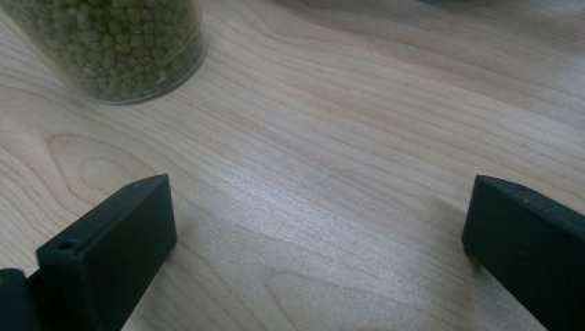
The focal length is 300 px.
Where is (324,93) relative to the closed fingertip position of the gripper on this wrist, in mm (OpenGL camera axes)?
(4, 34, -1)

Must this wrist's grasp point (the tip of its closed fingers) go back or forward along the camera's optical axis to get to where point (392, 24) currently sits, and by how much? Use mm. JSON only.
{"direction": "forward", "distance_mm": 19}

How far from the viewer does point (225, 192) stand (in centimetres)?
9.6

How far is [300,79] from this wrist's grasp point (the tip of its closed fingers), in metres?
0.04

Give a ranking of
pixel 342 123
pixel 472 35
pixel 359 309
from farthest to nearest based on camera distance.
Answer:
pixel 472 35 → pixel 342 123 → pixel 359 309

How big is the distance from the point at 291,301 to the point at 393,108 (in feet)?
0.24

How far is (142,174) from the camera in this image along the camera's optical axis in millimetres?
99

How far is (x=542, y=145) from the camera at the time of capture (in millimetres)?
102

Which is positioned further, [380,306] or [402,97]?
[402,97]

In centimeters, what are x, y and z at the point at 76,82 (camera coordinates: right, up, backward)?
(-7.3, 2.8, -10.1)

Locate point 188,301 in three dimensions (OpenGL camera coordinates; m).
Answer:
(-0.028, -0.037, -0.081)

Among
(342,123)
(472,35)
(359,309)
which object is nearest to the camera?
(359,309)

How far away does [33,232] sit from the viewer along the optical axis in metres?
0.09

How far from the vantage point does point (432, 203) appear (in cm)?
9.3

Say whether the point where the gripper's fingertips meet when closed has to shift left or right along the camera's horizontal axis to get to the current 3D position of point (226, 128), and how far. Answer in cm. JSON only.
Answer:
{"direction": "left", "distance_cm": 3.2}

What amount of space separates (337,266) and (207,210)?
1.67 inches

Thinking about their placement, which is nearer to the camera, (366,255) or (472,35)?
(366,255)

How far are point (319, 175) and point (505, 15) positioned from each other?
11.7 cm

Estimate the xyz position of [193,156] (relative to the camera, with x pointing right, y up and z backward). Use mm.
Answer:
(-33, 3, -102)

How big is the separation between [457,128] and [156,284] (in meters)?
0.11

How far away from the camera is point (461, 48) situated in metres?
0.12

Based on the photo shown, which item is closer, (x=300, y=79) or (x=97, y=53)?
(x=97, y=53)

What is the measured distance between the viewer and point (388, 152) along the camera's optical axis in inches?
3.99

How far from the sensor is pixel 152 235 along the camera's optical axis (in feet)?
0.22

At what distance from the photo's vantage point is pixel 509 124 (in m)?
0.11

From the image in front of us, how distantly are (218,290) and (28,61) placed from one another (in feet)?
0.41
